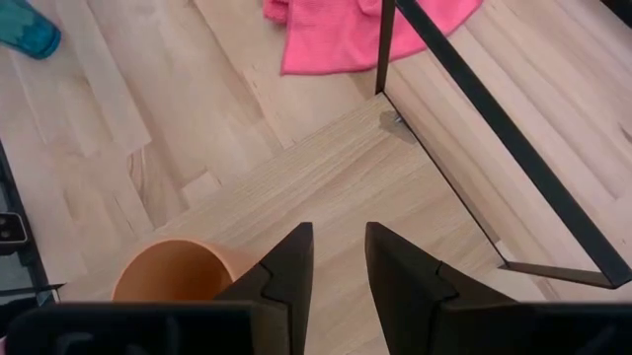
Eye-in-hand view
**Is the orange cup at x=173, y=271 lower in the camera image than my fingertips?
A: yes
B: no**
A

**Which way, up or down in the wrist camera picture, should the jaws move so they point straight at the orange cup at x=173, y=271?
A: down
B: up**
A

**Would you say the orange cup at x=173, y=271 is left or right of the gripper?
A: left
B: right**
A

